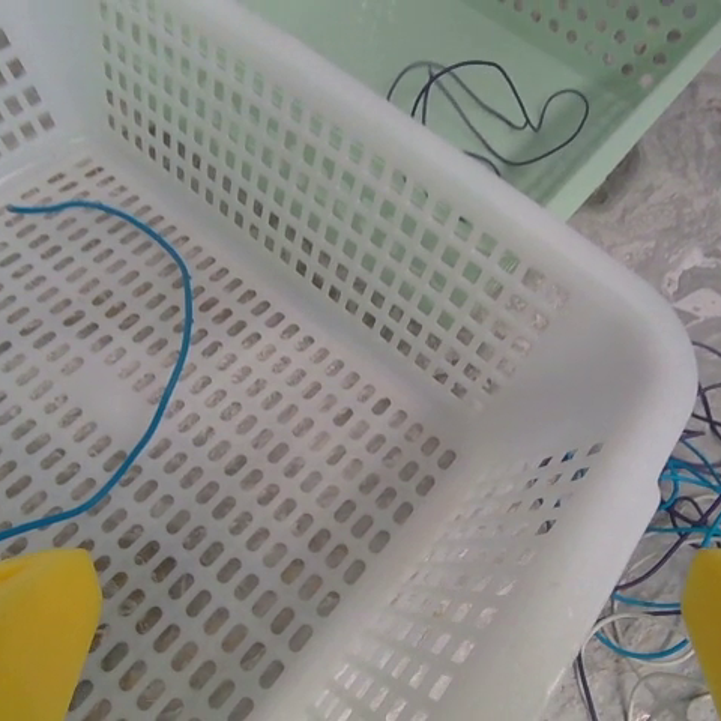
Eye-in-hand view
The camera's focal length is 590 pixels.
[request] Would the right arm have the shorter reach to the teal basket @ [630, 53], if arms stood at the photo's left and right edges?
[reply] Yes.
[request] Measuring sideways from the teal basket @ [630, 53], which edge of the frame, right or left, could a ruler reach in the shortest distance?
[reply] Right.
